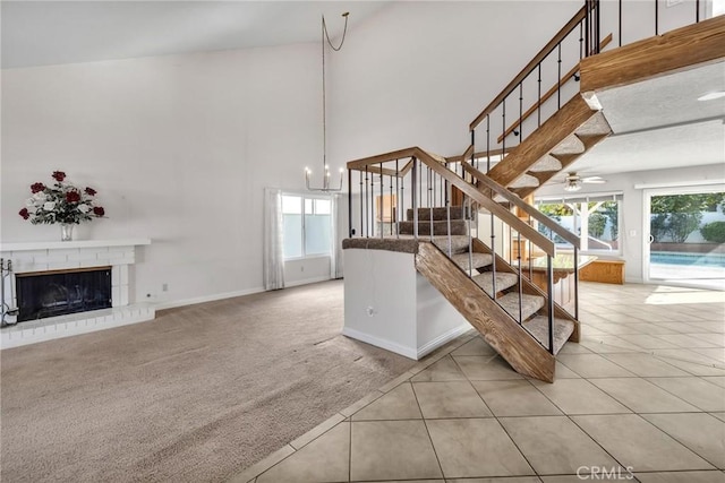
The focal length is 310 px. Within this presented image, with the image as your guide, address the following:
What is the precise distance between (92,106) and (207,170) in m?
1.66

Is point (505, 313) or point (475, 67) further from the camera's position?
point (475, 67)

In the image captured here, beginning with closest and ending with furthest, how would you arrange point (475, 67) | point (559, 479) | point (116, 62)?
1. point (559, 479)
2. point (116, 62)
3. point (475, 67)

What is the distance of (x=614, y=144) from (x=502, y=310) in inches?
110

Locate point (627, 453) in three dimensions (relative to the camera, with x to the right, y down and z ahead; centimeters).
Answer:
(143, 114, 165)

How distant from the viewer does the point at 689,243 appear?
6145 mm

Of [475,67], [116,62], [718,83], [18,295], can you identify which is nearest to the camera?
[718,83]

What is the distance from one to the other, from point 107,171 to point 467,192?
4929 mm

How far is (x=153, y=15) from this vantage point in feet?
12.4

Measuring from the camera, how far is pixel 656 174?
610 cm

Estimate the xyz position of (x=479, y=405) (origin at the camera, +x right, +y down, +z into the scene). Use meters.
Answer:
(0.81, 1.14, 2.12)

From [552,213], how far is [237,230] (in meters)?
7.41

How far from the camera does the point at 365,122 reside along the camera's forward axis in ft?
23.3

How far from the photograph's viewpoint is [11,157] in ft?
12.4

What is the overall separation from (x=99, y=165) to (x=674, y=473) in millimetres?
6365

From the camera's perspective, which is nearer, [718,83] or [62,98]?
[718,83]

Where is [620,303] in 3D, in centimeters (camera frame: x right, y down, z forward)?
(401, 97, 477)

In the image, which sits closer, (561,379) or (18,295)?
(561,379)

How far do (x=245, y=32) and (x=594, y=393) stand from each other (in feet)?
22.1

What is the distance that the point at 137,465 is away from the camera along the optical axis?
5.37ft

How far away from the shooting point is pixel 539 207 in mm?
7672

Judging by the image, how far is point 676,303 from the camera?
470cm

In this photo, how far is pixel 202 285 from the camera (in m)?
5.37
